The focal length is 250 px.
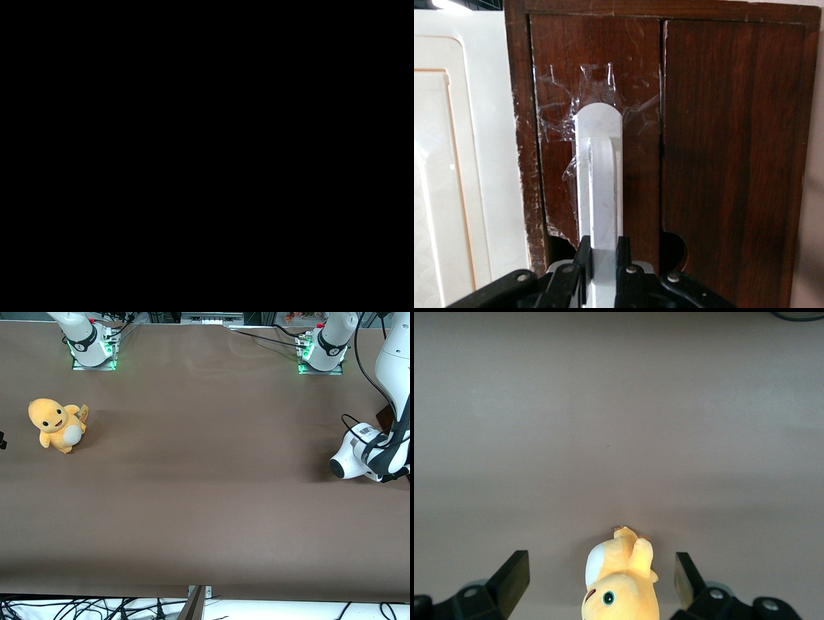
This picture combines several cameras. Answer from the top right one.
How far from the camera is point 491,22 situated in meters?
0.150

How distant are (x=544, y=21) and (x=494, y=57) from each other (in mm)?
39

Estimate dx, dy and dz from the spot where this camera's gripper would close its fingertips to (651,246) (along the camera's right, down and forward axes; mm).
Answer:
(35, 12, 17)

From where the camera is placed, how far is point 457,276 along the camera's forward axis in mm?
174

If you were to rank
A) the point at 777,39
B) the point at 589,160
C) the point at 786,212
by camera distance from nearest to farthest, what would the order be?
the point at 589,160 → the point at 777,39 → the point at 786,212

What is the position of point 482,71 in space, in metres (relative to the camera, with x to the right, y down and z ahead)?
(-0.086, -0.054, 0.153)

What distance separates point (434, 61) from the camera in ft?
0.490

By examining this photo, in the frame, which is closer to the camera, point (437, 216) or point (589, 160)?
point (589, 160)

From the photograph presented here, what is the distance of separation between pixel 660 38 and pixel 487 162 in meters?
0.136

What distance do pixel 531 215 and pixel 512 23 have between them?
0.384ft

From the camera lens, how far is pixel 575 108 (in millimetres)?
154

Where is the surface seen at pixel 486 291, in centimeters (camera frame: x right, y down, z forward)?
(-5.3, 5.2, 9.7)

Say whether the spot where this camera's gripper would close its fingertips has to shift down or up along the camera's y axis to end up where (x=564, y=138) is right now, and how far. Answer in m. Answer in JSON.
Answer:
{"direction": "up", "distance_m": 0.065}

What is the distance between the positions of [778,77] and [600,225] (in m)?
0.151

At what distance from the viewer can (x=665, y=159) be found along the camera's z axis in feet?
0.547

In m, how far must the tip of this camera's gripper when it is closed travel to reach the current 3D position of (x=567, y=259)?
0.029

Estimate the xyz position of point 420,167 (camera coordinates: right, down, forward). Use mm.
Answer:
(-129, 6, 159)

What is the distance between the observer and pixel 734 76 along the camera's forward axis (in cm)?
16.1

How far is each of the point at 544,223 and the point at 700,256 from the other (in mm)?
117

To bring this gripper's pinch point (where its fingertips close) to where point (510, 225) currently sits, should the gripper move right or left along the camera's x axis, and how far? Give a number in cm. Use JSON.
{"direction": "left", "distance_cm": 6.5}

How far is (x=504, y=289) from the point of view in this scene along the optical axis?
9.8cm

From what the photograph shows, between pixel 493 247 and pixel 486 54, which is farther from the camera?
pixel 493 247

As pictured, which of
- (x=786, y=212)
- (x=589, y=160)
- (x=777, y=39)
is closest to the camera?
(x=589, y=160)

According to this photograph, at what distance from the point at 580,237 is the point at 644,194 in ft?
0.169

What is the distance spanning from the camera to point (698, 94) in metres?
0.161

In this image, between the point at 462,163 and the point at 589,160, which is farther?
the point at 462,163

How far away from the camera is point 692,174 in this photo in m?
0.172
